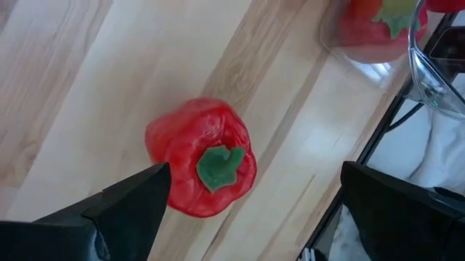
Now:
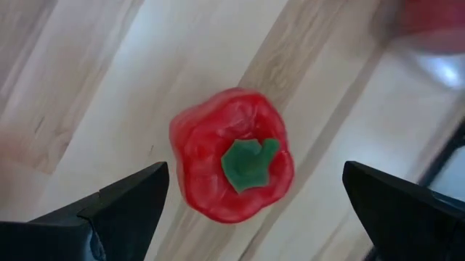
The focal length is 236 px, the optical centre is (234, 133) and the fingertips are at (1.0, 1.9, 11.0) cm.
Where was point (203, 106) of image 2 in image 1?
[175, 117]
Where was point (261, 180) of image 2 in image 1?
[231, 180]
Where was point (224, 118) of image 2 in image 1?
[197, 130]
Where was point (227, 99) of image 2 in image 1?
[198, 113]
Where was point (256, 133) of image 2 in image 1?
[224, 140]
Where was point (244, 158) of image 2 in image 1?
[215, 163]
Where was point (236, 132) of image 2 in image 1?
[208, 141]
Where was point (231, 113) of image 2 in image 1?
[203, 126]
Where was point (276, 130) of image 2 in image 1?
[241, 136]
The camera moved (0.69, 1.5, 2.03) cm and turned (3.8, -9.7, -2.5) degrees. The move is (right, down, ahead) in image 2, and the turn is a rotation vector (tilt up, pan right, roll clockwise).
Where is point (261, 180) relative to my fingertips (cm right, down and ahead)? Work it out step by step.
Same point in image 1: (231, 180)
Lens distortion: small
With the camera's turn undone = (231, 180) rotated by (-3.8, 9.7, 2.5) degrees = (269, 198)
Parallax in y = 198 - 180 = 18 px
Pixels from centre = 198 - 133 = 65 px
Depth = (focal length * move down - pixels from centre * move ahead) / parallax = (236 * 1.5 - 65 * 2.03) / 18 = (354 - 131.95) / 18 = 222.05 / 18 = 12.3 cm
Right of the camera = (x - centre x) * depth / focal length = (261 - 234) * 12.3 / 236 = 1.4 cm
Down from the camera = (y - centre y) * depth / focal length = (180 - 133) * 12.3 / 236 = 2.4 cm
From the fingertips = (right, down, depth) - fingertips = (1.4, 2.4, 12.3) - (1.0, 1.9, 11.0) = (0.4, 0.5, 1.3) cm
Between the fingers? maybe
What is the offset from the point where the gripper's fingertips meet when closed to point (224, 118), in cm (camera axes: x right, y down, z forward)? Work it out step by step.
Same point in image 1: (197, 130)
Lens distortion: small
With the camera's turn undone = (197, 130) rotated by (-3.8, 9.7, 2.5) degrees = (237, 145)
Parallax in y = 145 - 118 = 27 px
Pixels from centre = 145 - 133 = 12 px
Depth = (focal length * move down - pixels from centre * move ahead) / parallax = (236 * 1.5 - 12 * 2.03) / 27 = (354 - 24.36) / 27 = 329.64 / 27 = 12.2 cm
Right of the camera = (x - centre x) * depth / focal length = (224 - 234) * 12.2 / 236 = -0.5 cm
Down from the camera = (y - centre y) * depth / focal length = (118 - 133) * 12.2 / 236 = -0.8 cm
From the fingertips = (right, down, depth) - fingertips = (-0.5, -0.8, 12.2) - (1.0, 1.9, 11.0) = (-1.5, -2.7, 1.2) cm
Between the fingers? no
